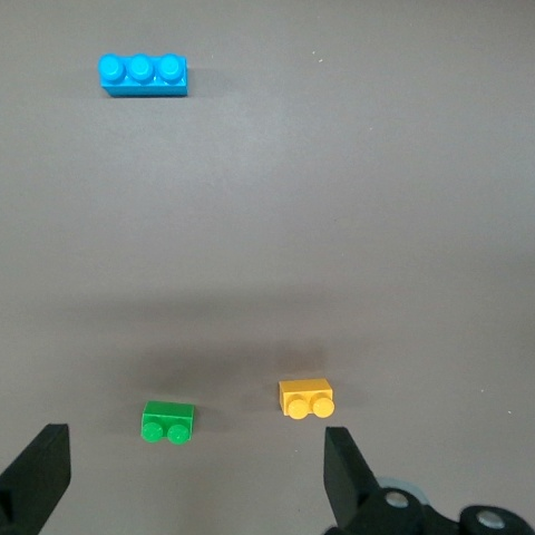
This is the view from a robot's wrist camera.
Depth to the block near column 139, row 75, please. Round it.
~46 centimetres
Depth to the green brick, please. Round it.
~53 centimetres
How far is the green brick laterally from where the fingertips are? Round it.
7 centimetres to the left
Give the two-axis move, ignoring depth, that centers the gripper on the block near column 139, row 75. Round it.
8 centimetres to the left, 25 centimetres up
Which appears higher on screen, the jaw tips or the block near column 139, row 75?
the block near column 139, row 75
